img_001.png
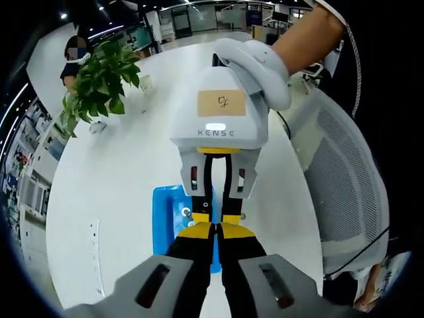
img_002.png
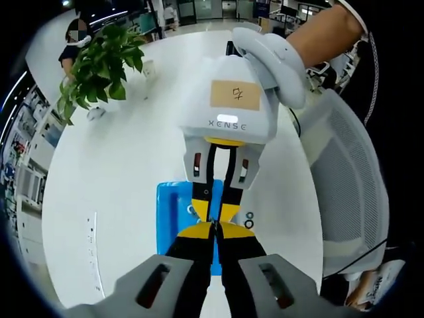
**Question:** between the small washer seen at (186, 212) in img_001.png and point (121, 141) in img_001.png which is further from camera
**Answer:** Point (121, 141) in img_001.png

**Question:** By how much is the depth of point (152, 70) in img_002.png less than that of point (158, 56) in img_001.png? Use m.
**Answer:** 0.55m

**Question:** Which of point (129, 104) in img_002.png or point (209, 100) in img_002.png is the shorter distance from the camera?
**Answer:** Point (209, 100) in img_002.png

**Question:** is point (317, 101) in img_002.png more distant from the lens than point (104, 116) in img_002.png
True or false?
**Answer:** False

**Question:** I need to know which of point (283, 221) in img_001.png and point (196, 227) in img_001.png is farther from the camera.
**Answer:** Point (283, 221) in img_001.png

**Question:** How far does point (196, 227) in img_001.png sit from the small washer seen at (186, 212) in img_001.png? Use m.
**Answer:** 0.19m

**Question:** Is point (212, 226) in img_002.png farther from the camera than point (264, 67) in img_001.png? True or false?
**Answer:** True

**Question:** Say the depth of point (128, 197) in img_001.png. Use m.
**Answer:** 0.31m

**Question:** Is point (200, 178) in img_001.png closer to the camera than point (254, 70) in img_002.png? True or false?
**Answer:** False

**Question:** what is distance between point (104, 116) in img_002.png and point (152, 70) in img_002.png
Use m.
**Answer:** 0.29m

